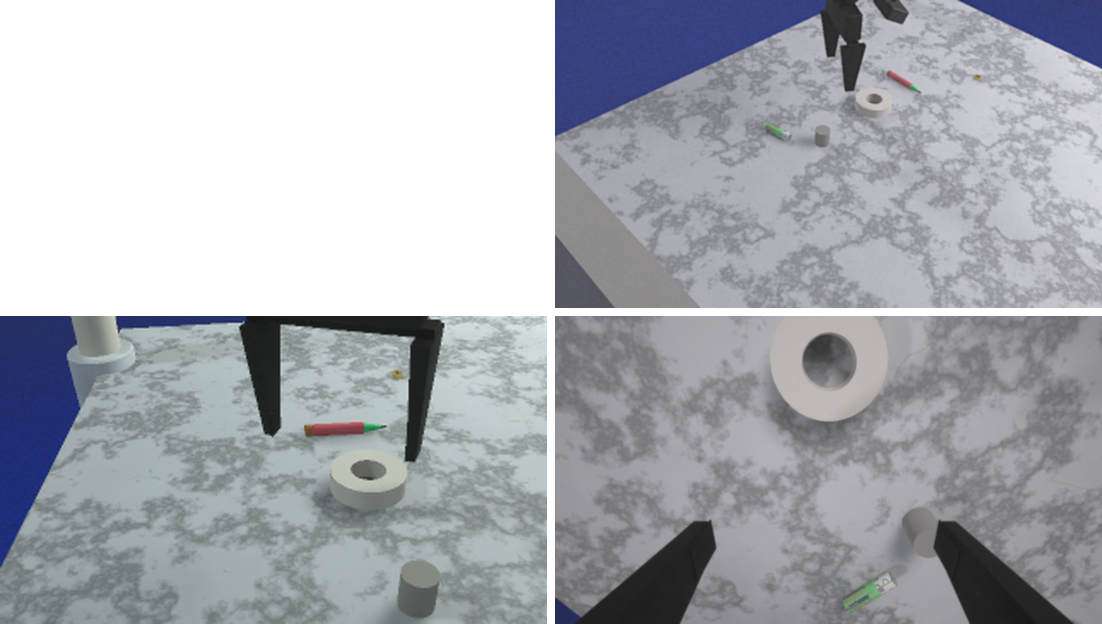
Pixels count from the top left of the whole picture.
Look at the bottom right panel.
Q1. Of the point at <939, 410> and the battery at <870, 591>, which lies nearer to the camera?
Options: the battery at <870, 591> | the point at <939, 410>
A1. the point at <939, 410>

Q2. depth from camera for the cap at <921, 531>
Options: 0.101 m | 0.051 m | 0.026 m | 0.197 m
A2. 0.197 m

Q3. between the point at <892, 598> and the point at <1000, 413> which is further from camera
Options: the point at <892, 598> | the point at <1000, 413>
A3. the point at <892, 598>

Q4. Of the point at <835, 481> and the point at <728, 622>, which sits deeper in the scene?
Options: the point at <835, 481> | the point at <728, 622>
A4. the point at <728, 622>

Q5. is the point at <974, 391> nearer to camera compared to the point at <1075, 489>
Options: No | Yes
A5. Yes

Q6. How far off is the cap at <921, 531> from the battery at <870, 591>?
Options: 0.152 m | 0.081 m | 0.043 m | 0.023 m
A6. 0.081 m

